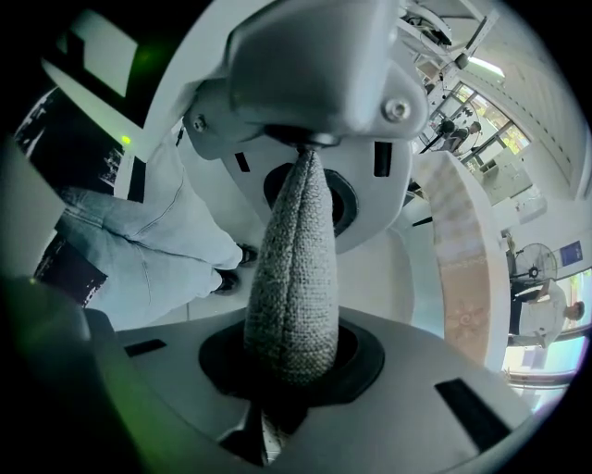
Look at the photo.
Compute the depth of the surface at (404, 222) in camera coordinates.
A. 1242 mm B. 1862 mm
A. 1242 mm
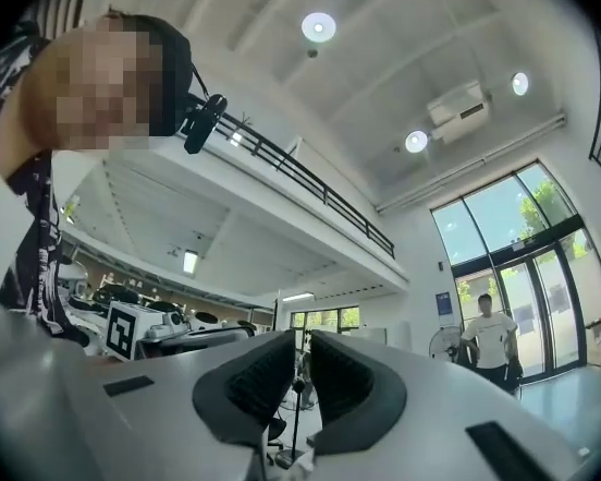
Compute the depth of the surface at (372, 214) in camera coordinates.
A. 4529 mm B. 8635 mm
A. 4529 mm
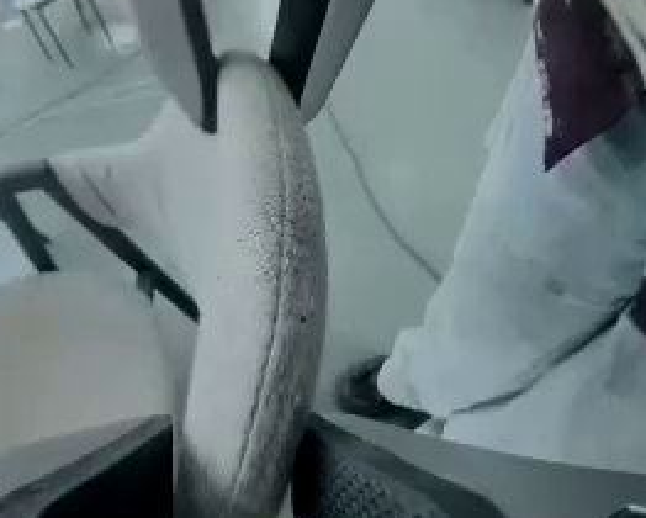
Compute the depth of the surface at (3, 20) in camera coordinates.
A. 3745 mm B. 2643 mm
B. 2643 mm
